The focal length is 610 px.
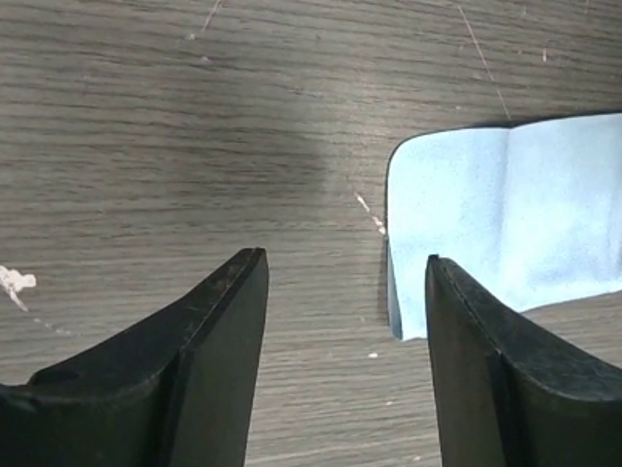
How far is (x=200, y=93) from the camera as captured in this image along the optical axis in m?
0.158

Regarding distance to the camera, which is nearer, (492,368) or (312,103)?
(492,368)

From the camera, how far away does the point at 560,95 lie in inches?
7.48

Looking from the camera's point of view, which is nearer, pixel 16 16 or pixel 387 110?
pixel 16 16

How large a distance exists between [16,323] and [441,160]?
12.9 centimetres

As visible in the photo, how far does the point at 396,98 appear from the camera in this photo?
0.174 m

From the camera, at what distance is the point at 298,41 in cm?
15.9

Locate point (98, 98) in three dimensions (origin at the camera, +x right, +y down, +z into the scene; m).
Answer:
(-0.052, -0.033, 0.152)

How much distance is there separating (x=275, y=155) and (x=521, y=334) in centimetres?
9.7

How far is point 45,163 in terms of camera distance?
0.154 metres

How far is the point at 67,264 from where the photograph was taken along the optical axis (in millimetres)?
166

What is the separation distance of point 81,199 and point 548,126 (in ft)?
0.470

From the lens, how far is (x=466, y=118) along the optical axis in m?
0.183

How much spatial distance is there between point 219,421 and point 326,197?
0.094 metres

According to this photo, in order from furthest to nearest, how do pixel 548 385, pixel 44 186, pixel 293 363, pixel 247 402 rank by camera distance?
pixel 293 363 > pixel 44 186 > pixel 247 402 > pixel 548 385

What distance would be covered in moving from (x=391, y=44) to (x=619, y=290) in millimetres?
143

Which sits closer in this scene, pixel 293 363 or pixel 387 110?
pixel 387 110

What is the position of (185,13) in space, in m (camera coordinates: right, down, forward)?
(-0.031, -0.054, 0.149)

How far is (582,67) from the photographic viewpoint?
188 millimetres

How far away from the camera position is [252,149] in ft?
0.552

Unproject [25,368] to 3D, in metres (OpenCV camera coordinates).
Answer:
(-0.078, 0.037, 0.175)

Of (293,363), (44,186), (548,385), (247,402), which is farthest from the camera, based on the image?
(293,363)

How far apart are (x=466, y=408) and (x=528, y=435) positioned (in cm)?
3.2
